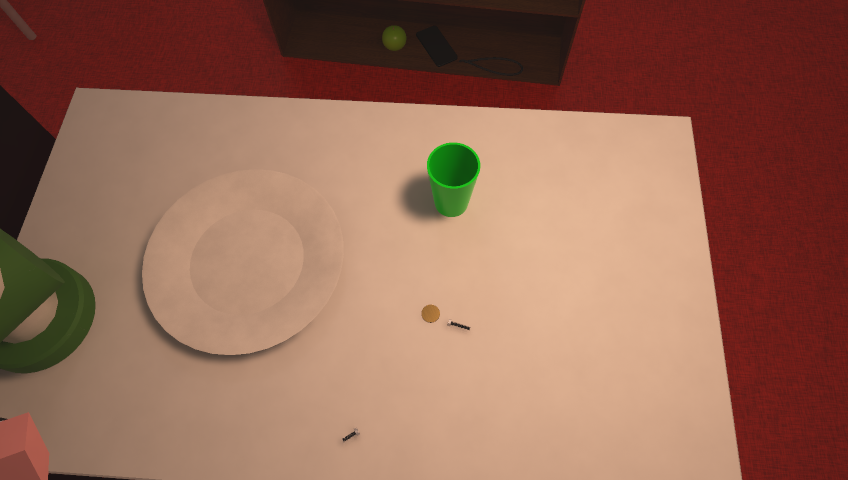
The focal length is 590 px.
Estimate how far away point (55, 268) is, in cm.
73.7
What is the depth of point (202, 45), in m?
1.94
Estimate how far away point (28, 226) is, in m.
0.80
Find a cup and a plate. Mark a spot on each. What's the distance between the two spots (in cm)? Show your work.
Cup: pixel (452, 172), depth ≈ 78.1 cm
Plate: pixel (242, 262), depth ≈ 77.0 cm
Offset across the image ≈ 30.0 cm
Depth offset = 78.1 - 77.0 = 1.1 cm
Distance = √(offset across the image² + depth offset²) = √(30.0² + 1.1²) = 30.0 cm
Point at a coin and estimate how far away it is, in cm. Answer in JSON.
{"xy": [430, 313], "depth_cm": 73.9}
